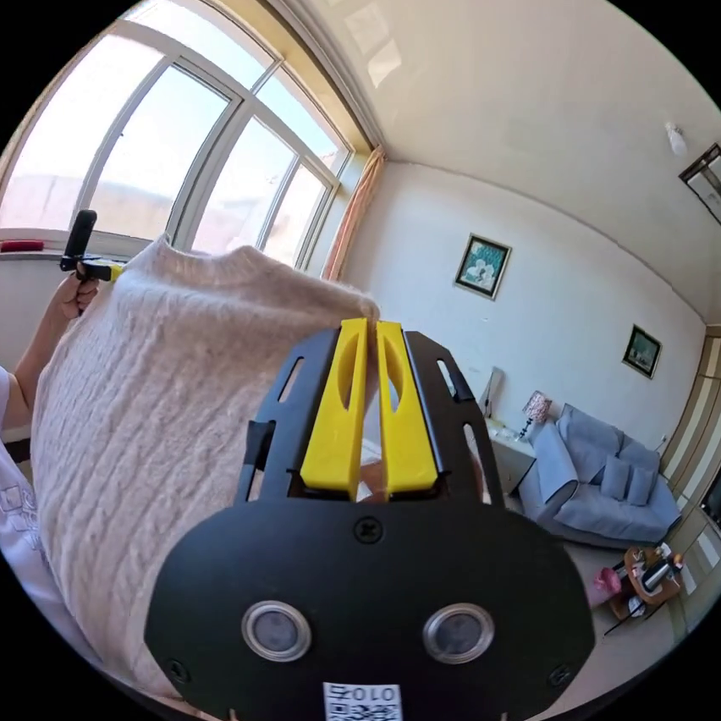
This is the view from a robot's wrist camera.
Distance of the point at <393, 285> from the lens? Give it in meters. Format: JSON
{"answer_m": 2.68}
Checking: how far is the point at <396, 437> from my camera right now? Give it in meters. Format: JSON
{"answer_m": 0.07}
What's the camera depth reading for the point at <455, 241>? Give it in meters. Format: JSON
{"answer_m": 2.36}
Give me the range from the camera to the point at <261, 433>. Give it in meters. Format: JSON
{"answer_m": 0.07}
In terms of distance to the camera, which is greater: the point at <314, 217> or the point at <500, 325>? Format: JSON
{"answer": "point at <314, 217>"}
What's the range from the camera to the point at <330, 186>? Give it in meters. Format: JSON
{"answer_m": 2.51}
